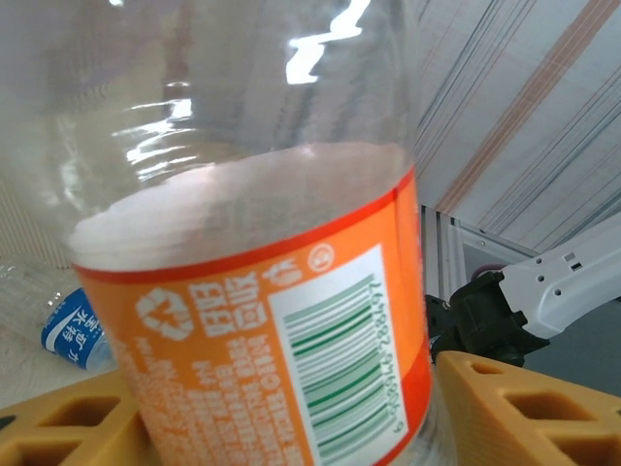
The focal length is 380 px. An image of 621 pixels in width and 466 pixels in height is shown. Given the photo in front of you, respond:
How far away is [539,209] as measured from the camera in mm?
654

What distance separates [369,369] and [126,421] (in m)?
0.043

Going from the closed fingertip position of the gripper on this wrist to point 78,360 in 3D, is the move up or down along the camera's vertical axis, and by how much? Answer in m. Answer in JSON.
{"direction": "down", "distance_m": 0.075}

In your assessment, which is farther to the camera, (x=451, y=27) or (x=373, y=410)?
(x=451, y=27)

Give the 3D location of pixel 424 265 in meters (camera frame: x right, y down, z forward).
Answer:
(0.185, 0.055, 0.593)

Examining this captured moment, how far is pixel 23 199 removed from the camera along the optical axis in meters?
0.317

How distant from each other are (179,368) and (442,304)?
53.3 centimetres

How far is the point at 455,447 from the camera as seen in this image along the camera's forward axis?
7.7cm

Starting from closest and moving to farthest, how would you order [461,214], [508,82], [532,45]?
[532,45], [508,82], [461,214]

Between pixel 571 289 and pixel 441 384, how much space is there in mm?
307

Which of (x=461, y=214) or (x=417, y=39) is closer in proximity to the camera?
(x=417, y=39)

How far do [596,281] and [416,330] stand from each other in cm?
33.0

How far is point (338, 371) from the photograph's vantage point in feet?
0.176

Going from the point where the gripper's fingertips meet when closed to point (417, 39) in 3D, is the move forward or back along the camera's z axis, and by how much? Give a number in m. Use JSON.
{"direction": "forward", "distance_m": 0.429}

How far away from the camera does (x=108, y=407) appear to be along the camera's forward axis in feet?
0.233

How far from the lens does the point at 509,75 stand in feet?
1.730

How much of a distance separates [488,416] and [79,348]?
1.105ft

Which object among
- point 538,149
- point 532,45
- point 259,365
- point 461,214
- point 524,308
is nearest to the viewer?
point 259,365

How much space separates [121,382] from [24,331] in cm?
36.2

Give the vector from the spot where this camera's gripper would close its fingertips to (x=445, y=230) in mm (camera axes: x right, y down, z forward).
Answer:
(245, -34, 574)

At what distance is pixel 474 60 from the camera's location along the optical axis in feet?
1.726

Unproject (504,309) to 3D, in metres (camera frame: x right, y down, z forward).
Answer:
(0.188, 0.075, 0.357)

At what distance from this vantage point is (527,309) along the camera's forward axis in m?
0.340

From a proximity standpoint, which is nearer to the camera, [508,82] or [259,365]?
[259,365]

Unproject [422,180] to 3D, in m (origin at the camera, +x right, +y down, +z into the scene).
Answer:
(0.205, -0.089, 0.667)

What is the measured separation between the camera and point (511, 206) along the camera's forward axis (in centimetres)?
66.1

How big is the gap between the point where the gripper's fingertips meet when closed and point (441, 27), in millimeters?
549
